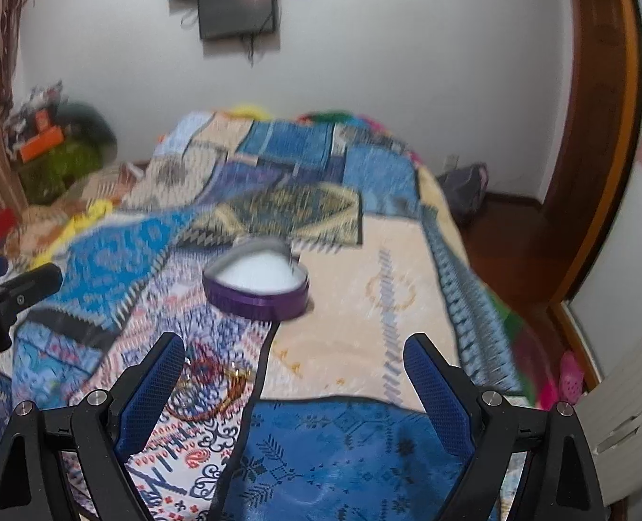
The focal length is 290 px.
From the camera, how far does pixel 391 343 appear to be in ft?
0.786

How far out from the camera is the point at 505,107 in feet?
4.465

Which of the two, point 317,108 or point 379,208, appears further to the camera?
point 317,108

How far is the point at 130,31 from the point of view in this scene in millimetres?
992

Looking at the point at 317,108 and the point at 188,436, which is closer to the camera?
the point at 188,436

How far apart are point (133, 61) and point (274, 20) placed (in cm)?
84.7

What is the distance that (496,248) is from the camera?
1423mm

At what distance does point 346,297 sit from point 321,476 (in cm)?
18.4

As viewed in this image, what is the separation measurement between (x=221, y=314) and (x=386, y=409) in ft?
0.565

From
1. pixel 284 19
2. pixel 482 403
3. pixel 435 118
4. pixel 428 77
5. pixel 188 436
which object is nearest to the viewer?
pixel 482 403

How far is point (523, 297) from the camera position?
3.795 ft

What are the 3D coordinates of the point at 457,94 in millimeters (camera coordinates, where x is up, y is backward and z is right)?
(935, -1349, 806)

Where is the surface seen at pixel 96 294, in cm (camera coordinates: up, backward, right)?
(-4.1, -26.3, -25.7)

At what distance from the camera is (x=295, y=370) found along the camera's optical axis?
212mm

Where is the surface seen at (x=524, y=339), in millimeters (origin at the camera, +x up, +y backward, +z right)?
(-92, -278, 246)

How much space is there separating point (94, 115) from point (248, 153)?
1.301m

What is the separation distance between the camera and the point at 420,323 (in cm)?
26.6

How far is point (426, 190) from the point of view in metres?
0.720

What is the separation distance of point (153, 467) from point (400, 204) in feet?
1.548

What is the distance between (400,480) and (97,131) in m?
1.984

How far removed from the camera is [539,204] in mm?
1735

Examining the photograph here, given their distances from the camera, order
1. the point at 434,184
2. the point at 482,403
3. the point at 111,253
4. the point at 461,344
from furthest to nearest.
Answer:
the point at 434,184
the point at 111,253
the point at 461,344
the point at 482,403

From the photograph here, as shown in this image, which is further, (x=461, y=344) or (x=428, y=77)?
(x=428, y=77)
